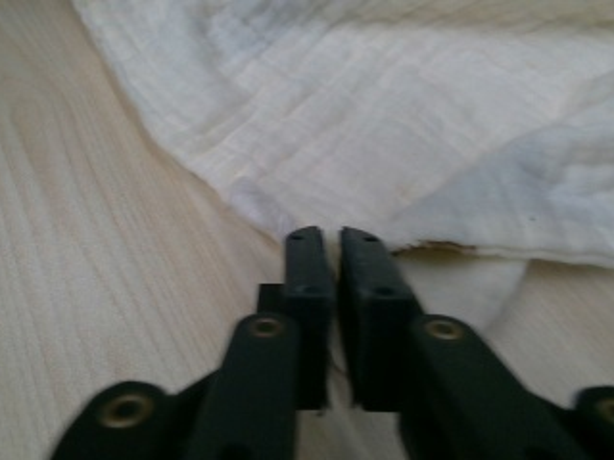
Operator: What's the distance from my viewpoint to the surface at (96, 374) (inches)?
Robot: 4.3 inches
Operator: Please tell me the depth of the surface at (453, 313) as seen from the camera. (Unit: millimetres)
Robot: 93 millimetres
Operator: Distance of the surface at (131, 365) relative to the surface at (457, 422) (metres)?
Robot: 0.088 metres
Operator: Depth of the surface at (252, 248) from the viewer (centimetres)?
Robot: 12.3 centimetres
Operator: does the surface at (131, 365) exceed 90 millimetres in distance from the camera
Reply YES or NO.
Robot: YES
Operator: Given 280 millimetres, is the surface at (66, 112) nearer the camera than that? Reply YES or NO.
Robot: YES
